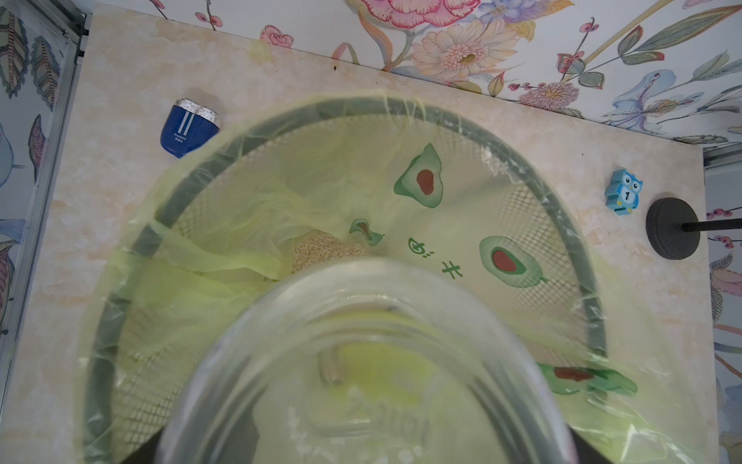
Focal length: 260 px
1. How much is the width of the small blue owl block located at (622, 192)? (Unit: centimeters) Number only.
6
2. Need depth of the small blue owl block located at (622, 192) from the camera. (Unit: centimeters) Number only.
47
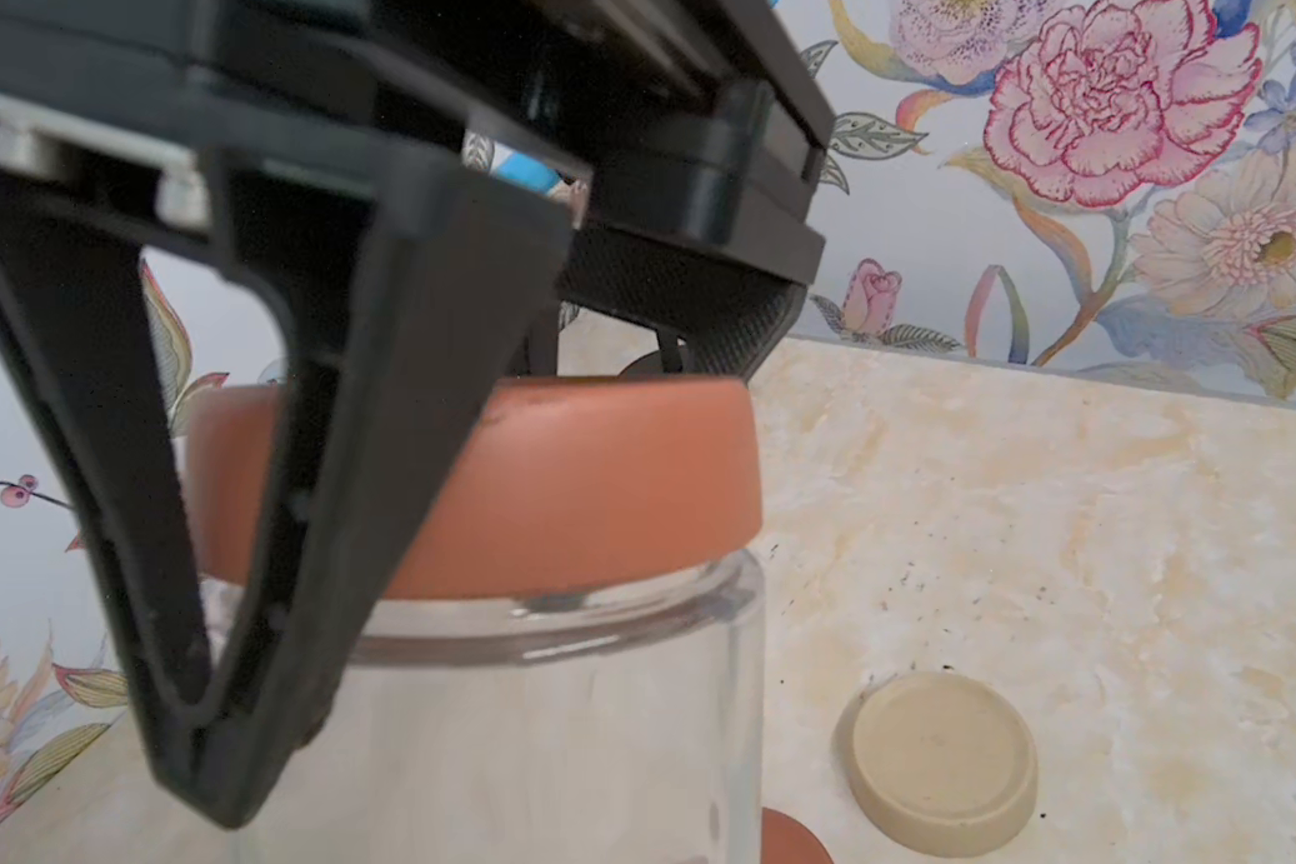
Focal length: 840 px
3. How much is the width of the lid located at (942, 760)? (Unit: centimeters) Number only.
8
4. Need depth of the lid located at (942, 760) from the camera. (Unit: centimeters) Number only.
39
